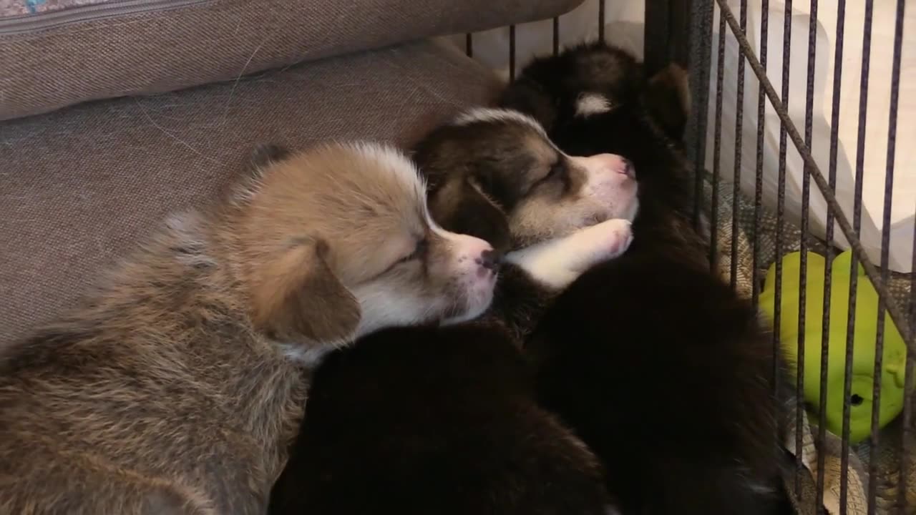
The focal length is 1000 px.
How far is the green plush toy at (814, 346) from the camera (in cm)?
49.5
